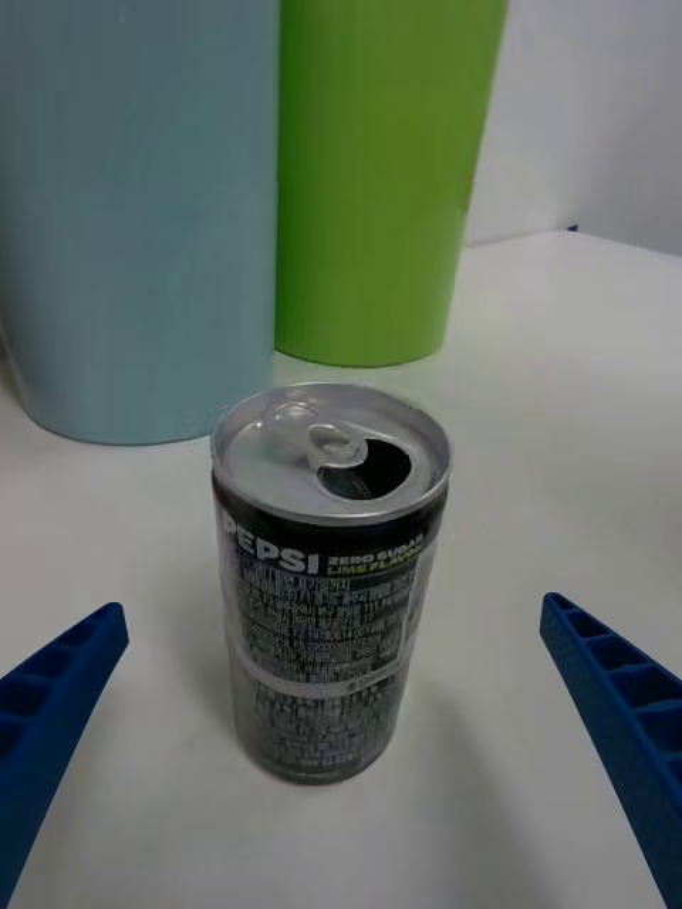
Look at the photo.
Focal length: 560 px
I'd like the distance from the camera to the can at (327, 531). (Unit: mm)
104 mm.
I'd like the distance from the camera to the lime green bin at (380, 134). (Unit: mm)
303 mm.
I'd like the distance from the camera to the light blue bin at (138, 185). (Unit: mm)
225 mm.
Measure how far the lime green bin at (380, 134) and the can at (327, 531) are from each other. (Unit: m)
0.276 m.
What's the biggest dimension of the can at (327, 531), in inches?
4.4 in.
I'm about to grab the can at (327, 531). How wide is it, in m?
0.047 m.
